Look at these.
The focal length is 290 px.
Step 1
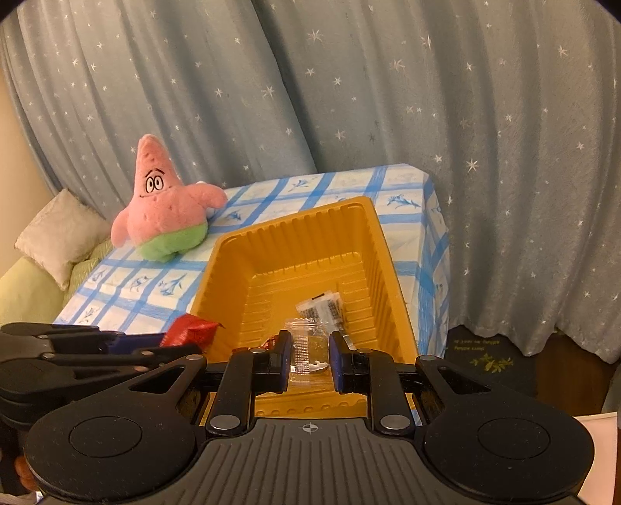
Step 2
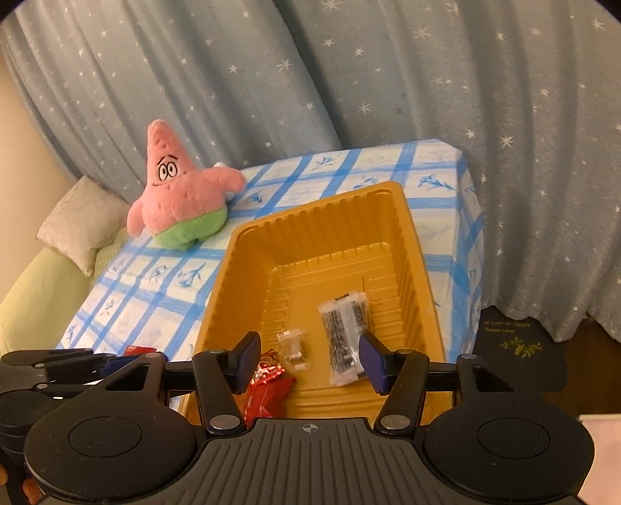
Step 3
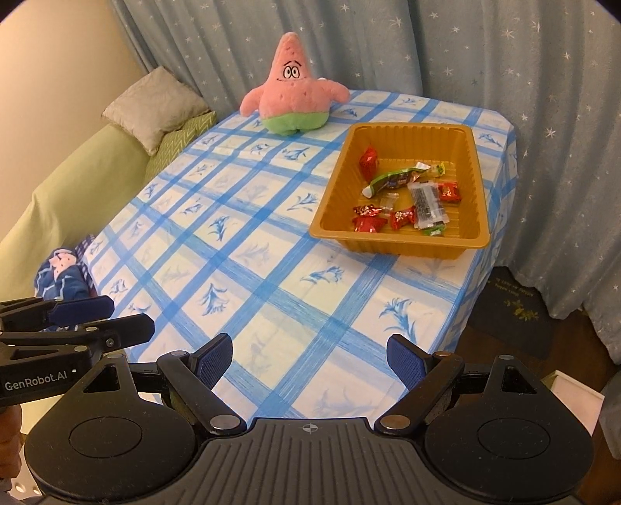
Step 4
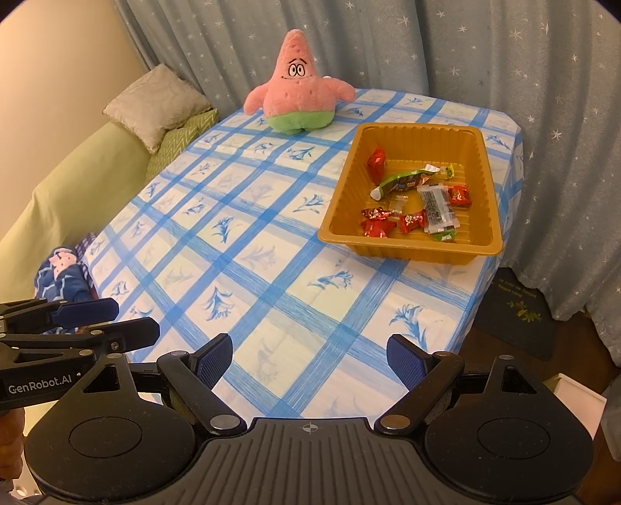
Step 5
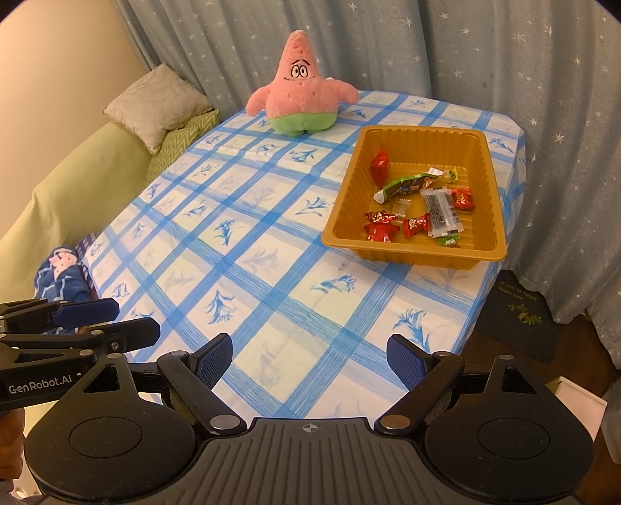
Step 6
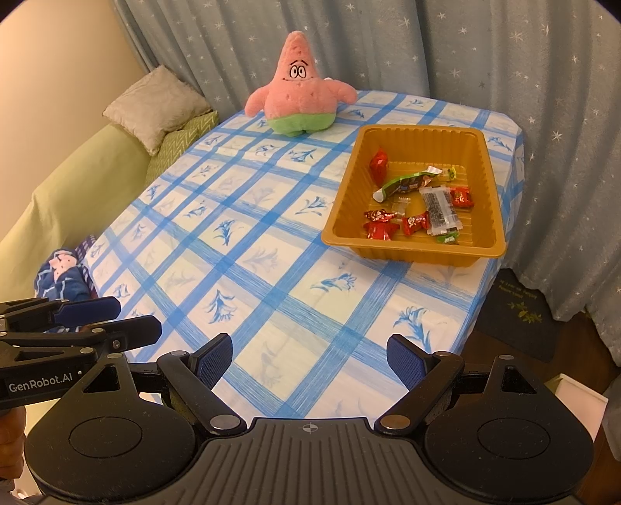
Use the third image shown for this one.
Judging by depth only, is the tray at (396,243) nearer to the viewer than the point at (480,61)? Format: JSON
{"value": true}
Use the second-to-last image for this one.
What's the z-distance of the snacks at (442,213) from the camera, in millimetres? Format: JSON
{"value_mm": 365}
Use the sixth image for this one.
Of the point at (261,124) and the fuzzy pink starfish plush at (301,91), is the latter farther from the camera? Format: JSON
{"value": false}
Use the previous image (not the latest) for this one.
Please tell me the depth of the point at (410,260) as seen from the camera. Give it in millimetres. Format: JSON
{"value_mm": 354}
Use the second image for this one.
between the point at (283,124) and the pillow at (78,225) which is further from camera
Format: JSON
{"value": "pillow at (78,225)"}
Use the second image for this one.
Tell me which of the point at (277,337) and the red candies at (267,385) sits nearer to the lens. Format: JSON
{"value": "red candies at (267,385)"}
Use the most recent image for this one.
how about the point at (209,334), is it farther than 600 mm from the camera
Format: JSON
{"value": false}
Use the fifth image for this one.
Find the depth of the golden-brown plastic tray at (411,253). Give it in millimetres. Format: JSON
{"value_mm": 298}
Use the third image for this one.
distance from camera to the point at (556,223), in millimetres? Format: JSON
{"value_mm": 687}
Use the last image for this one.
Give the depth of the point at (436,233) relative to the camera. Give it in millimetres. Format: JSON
{"value_mm": 362}
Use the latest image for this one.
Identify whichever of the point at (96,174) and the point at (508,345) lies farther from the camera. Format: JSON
{"value": "point at (96,174)"}
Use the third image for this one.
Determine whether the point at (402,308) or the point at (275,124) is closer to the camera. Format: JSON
{"value": "point at (402,308)"}
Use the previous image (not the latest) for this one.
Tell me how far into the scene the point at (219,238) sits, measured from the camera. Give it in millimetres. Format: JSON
{"value_mm": 490}
